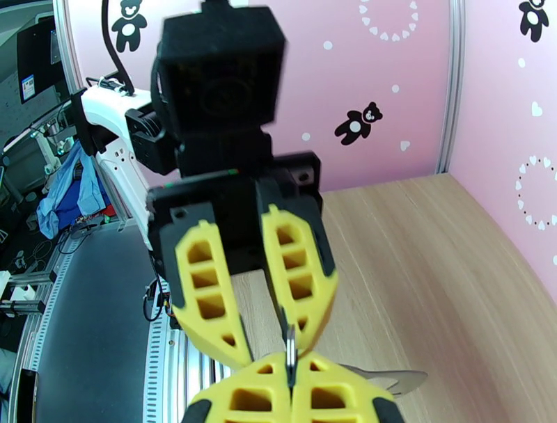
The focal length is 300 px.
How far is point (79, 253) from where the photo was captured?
2.201 ft

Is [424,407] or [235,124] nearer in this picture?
[235,124]

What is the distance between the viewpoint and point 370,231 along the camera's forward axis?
0.66 m

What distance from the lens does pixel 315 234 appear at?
12.5 centimetres

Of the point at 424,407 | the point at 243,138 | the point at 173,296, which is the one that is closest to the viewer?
the point at 173,296

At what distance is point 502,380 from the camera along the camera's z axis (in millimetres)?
331

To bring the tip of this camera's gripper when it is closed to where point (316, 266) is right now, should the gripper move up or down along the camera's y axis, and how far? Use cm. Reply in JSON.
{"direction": "up", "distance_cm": 2.9}

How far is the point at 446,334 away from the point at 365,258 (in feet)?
0.79

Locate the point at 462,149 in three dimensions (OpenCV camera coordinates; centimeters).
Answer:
(54.5, -21.5, 76.9)

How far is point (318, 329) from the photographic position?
107mm

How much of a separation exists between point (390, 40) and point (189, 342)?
0.86 meters

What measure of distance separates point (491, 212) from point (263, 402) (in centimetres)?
83.1

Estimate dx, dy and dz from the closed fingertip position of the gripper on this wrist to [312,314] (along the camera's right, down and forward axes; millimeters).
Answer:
(7, -13, 17)

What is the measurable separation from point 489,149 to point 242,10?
2.638 ft

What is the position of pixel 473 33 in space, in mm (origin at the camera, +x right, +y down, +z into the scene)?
(524, -521, 548)

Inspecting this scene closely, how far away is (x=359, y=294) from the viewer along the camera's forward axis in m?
0.53

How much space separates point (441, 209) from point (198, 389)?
0.70 metres

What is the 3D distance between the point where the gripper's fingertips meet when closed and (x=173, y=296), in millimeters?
53

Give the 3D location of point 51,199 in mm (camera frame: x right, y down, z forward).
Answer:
(-801, -66, 725)

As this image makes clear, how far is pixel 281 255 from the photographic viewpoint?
0.12 meters

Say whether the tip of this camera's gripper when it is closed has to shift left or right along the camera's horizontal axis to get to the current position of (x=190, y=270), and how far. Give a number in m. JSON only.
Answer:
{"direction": "left", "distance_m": 0.041}

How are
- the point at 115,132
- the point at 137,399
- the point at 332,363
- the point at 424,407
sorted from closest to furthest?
the point at 332,363
the point at 115,132
the point at 424,407
the point at 137,399

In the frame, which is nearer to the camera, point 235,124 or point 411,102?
point 235,124

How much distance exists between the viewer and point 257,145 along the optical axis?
5.91 inches

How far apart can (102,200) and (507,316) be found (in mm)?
1152

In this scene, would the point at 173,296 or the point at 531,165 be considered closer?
the point at 173,296

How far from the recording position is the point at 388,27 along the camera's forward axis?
61.6 cm
